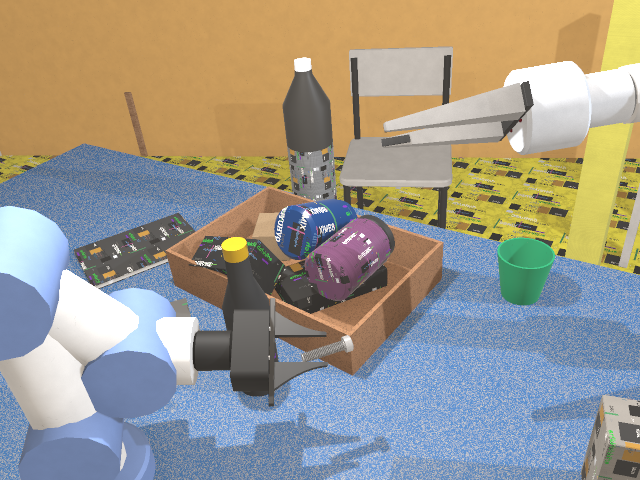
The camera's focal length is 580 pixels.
What's the depth to the jar @ 310,225?

88.5 centimeters

If I drew a straight line from the jar @ 310,225 to the book @ 131,250, how long would it be?

40.7 centimeters

Please tell me the depth of the cup @ 523,279 as seen from the camera.

86.0 centimeters

Which object, pixel 317,366 or pixel 80,194, has more distance to the camera?

Pixel 80,194

From the camera's point of view, which is nearer: pixel 605,473 or the book @ 131,250?

Pixel 605,473

